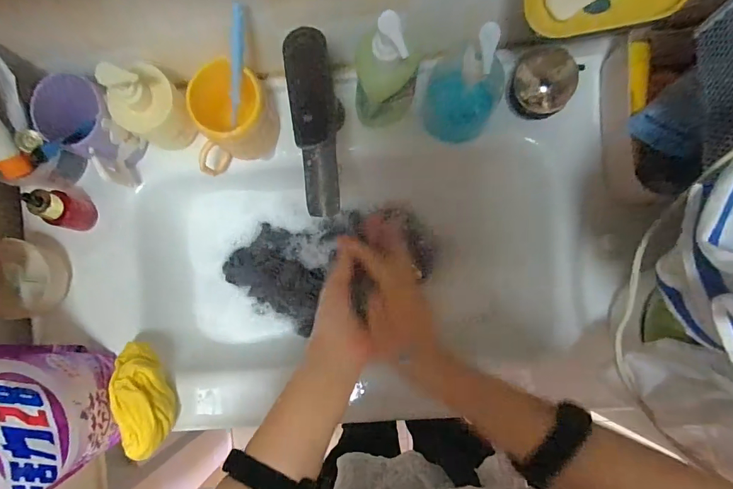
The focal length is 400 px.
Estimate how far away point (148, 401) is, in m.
0.509
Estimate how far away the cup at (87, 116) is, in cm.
51.1
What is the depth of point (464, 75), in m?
0.427
